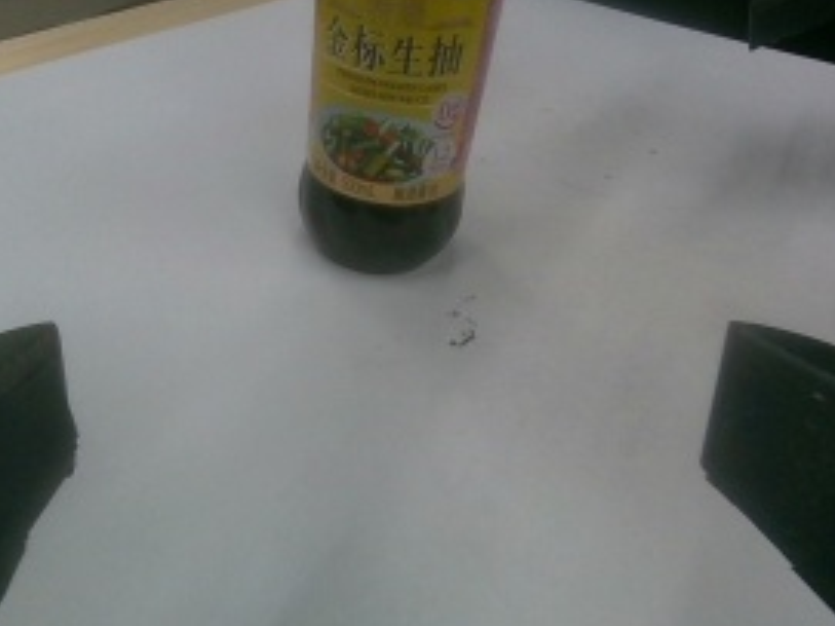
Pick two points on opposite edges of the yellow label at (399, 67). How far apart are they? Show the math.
Actual span ≈ 5.5 cm
Opposite edges: (316, 64), (485, 72)
Span in the image = √((485 − 316)² + (72 − 64)²) = 169 px
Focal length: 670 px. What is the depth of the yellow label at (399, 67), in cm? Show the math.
Depth = focal length × actual span ÷ span in the image = 670 × 5.5 ÷ 169 = 21.8 cm
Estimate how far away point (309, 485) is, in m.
0.191
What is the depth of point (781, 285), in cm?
28.0
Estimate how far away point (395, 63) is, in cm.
20.6
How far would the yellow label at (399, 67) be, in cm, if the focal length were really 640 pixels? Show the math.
Depth = focal length × actual span ÷ span in the image = 640 × 5.5 ÷ 169 = 20.8 cm
